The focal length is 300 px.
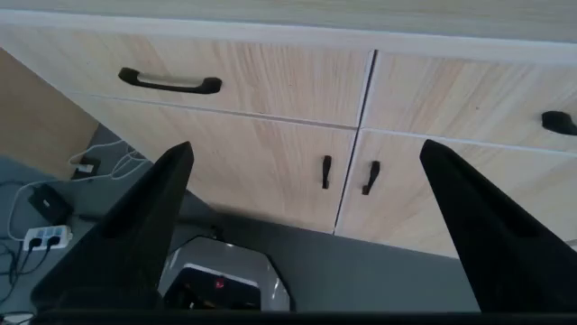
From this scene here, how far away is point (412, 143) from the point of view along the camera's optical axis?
14.30 inches

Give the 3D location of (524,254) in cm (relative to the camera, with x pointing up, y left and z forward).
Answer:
(-2.2, -5.7, 7.0)

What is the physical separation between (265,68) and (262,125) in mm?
116

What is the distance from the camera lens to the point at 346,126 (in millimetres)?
348

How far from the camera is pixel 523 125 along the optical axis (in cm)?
30.3

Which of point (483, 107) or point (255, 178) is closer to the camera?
point (483, 107)

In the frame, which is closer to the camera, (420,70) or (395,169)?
(420,70)

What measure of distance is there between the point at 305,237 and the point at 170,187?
1.045 m

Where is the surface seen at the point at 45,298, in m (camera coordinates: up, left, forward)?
(-0.028, 0.050, 0.061)

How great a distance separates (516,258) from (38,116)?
1.540m

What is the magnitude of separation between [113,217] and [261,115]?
28.6cm

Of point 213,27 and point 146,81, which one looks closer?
point 213,27

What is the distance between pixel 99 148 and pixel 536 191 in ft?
5.184

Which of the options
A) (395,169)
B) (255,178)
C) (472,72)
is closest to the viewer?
(472,72)

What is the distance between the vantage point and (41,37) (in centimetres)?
30.5

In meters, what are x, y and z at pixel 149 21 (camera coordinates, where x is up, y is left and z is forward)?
(0.129, 0.127, 0.271)

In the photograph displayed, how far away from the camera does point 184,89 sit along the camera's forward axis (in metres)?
0.321

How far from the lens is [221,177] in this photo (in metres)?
0.676

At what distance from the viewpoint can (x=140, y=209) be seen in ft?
0.274

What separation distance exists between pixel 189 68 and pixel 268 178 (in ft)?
1.138

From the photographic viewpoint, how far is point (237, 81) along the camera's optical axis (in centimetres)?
30.2

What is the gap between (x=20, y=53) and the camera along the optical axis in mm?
337

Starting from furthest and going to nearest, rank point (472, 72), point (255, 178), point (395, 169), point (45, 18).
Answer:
point (255, 178) → point (395, 169) → point (45, 18) → point (472, 72)
